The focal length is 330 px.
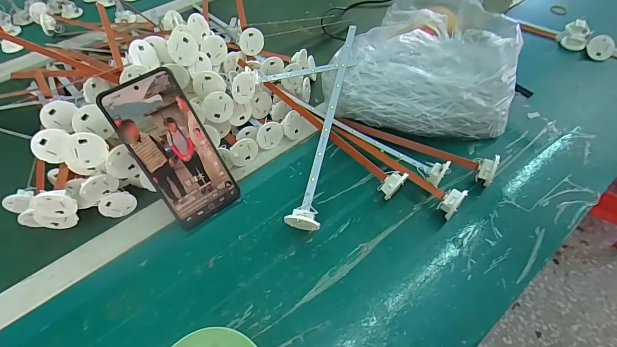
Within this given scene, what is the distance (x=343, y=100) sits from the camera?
446 mm

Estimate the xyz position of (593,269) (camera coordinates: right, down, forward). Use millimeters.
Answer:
(963, 324, 1120)

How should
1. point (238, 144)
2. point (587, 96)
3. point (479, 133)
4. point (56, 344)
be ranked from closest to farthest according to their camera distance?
point (56, 344), point (238, 144), point (479, 133), point (587, 96)

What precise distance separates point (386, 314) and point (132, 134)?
311 mm

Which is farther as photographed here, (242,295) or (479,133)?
(479,133)

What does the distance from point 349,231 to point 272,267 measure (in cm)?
9.6

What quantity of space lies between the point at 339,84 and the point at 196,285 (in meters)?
0.296

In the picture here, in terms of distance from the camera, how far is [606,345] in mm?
996

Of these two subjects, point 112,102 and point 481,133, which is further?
point 481,133

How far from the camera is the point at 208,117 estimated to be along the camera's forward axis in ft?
1.365

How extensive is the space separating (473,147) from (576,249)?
106.9 centimetres

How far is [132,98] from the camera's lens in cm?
33.2

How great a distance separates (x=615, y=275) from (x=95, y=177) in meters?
1.490

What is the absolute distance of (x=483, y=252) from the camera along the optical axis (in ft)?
1.201

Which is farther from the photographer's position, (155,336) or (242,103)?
(242,103)

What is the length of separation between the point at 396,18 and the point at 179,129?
0.355 metres

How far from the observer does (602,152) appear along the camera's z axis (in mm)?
447

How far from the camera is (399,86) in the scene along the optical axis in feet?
1.390

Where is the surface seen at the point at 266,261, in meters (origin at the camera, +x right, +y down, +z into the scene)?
(-0.046, 0.095, 0.358)

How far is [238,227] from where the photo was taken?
382mm

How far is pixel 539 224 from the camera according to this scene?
38.4 centimetres

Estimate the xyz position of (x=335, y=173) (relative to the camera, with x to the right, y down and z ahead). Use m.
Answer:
(0.034, 0.000, 0.427)

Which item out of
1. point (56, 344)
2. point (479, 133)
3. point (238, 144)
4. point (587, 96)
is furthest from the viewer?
point (587, 96)
